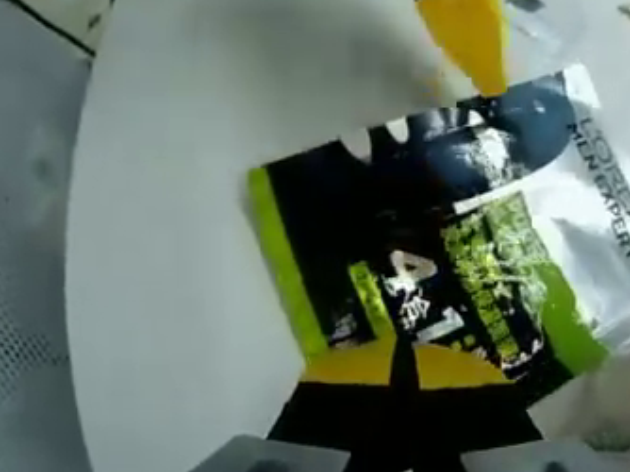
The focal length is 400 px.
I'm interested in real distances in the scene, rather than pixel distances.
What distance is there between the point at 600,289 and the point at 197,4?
28.3 cm

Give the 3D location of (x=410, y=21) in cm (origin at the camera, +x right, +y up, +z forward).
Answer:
(5.2, 12.4, 20.4)

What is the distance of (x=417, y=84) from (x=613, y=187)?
0.107 m

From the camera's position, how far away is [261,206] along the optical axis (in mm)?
155

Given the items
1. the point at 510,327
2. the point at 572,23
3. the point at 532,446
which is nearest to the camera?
the point at 532,446

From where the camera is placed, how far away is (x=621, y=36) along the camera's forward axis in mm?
190

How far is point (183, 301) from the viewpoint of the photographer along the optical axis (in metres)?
0.146

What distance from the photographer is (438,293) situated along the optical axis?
13.2cm

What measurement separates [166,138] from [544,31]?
0.745ft

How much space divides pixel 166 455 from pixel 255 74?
0.177 metres

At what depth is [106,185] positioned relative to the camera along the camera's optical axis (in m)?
0.173

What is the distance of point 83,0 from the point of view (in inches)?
51.53

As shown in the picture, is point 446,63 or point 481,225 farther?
point 446,63

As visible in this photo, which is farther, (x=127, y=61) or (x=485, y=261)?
(x=127, y=61)

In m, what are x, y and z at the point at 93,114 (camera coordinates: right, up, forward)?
(-0.130, 0.061, 0.196)

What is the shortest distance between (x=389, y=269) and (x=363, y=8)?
166 millimetres

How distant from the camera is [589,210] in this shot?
0.135 metres

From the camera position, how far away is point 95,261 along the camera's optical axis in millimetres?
156

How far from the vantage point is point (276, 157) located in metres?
0.169

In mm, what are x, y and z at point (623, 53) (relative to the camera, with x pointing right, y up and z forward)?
(196, 114, 181)

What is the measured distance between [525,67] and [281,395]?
0.198m

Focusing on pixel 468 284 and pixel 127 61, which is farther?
pixel 127 61

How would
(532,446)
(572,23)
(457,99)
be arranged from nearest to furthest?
(532,446) < (457,99) < (572,23)
